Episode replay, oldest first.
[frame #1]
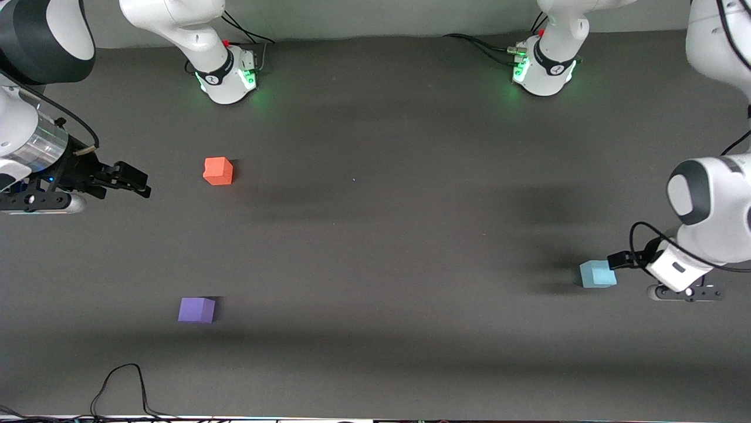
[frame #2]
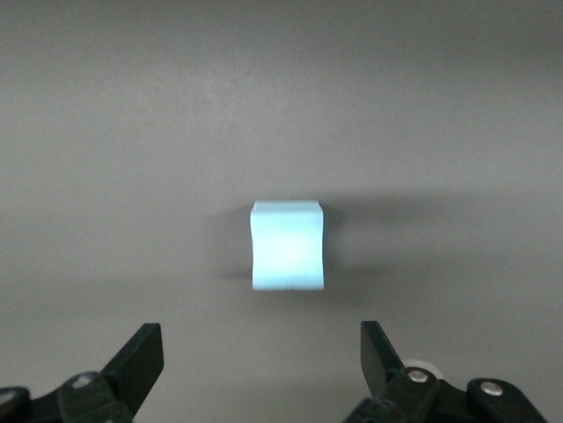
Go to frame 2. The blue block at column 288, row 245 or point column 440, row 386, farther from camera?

That would be the blue block at column 288, row 245.

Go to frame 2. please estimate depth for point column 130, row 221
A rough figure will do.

It's roughly 32 centimeters from the lens.

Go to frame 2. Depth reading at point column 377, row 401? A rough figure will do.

Looks like 9 centimeters.

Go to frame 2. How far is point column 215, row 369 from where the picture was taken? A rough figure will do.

About 35 centimeters.

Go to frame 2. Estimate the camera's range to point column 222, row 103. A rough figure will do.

Around 30 centimeters.

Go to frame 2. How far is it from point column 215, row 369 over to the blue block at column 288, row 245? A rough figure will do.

That's roughly 17 centimeters.

